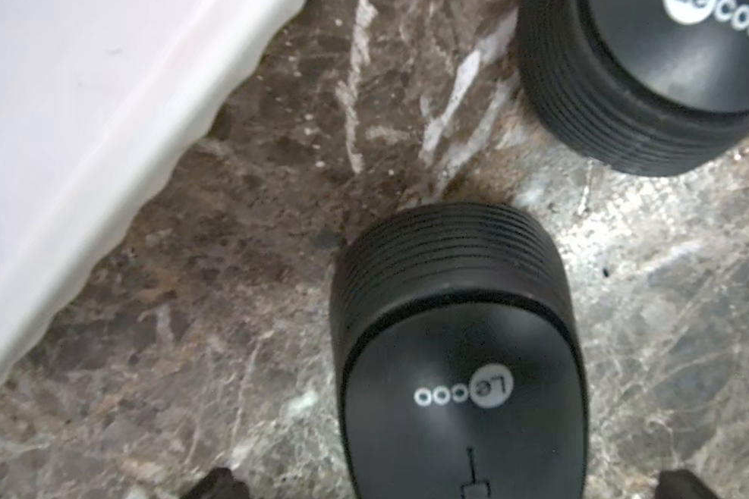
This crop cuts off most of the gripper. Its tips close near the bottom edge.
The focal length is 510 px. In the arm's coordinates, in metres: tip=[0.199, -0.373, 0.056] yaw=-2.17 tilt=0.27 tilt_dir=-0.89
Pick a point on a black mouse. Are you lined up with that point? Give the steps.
Black mouse: at (459, 362)
Where the gripper would land: (446, 445)
Offset right in the picture ~ 0.003 m
Offset up in the picture ~ 0.019 m
Picture right, in the arm's axes = (cos(yaw), sin(yaw)) = (cos(-2.17), sin(-2.17)) = (-0.564, -0.826)
Picture up, in the arm's axes = (-sin(yaw), cos(yaw)) = (0.826, -0.564)
Move = offset right * picture right + offset up * picture up = 0.003 * (-0.564, -0.826) + 0.019 * (0.826, -0.564) = (0.014, -0.013) m
New position = tip + move = (0.199, -0.373) + (0.014, -0.013) = (0.213, -0.386) m
Distance to move = sqrt(0.014**2 + (-0.013)**2) = 0.019 m
Lined up (within 0.02 m)? 0.019 < 0.02, so yes
